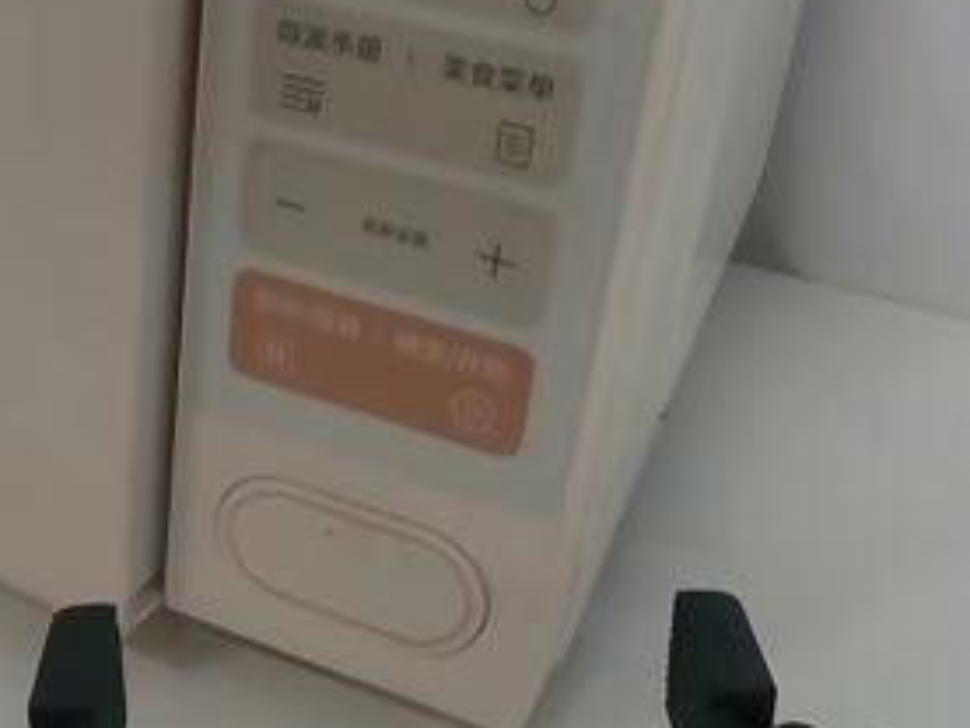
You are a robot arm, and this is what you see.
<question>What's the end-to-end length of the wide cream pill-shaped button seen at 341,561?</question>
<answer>5.7 cm</answer>
